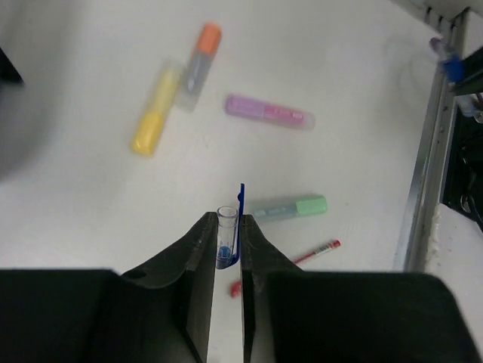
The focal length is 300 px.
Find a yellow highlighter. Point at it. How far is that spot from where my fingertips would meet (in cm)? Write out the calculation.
Where the fingertips would meet: at (227, 219), depth ≈ 14.9 cm
Yellow highlighter: at (152, 122), depth ≈ 30.9 cm
Forward = object depth − fingertip depth = 30.9 − 14.9 = 16.0 cm
Right of the fingertips ≈ -8.5 cm
Down from the fingertips ≈ -8.3 cm
Straight-line distance = √(forward² + right² + down²) = √(16.0² + (-8.5)² + (-8.3)²) = 19.9 cm
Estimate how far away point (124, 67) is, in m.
0.327
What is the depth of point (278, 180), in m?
0.359
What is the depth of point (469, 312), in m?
0.412
